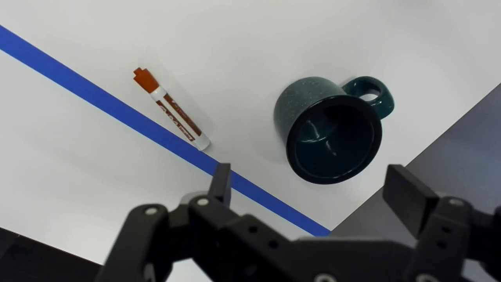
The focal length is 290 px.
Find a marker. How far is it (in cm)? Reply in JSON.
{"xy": [175, 113], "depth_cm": 34.1}
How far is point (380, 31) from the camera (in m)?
0.334
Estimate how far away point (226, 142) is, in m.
0.377
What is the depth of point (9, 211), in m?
0.389
